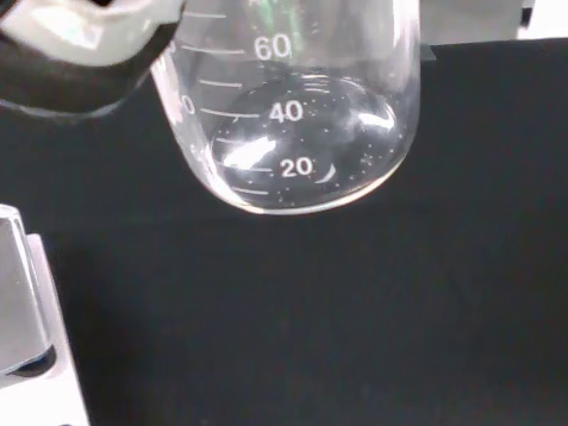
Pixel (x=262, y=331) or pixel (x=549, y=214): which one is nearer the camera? pixel (x=262, y=331)
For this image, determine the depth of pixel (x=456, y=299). around 486 mm
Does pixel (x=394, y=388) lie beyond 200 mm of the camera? yes
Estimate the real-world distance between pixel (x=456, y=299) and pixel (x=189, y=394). around 186 mm
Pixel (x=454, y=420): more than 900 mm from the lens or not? no
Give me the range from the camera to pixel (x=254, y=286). around 494 mm
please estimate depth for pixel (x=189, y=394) around 428 mm
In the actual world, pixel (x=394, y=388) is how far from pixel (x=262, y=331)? around 90 mm
